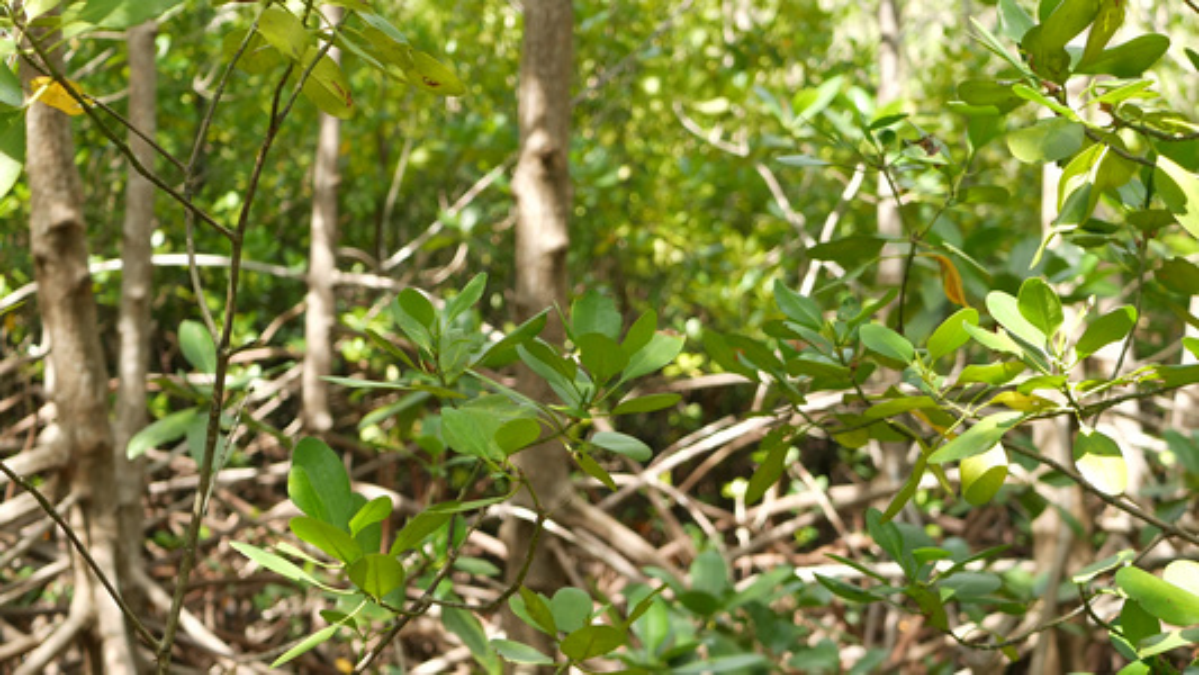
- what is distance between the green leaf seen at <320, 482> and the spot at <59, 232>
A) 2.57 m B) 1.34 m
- B) 1.34 m
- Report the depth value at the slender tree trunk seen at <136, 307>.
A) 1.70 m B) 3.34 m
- B) 3.34 m
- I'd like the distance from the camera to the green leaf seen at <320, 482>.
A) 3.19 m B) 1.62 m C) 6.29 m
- B) 1.62 m
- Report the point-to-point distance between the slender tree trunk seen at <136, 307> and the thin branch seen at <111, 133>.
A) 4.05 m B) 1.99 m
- B) 1.99 m
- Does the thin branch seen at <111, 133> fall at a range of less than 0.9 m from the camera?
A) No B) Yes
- A) No
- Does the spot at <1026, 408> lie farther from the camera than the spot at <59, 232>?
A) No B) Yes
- A) No
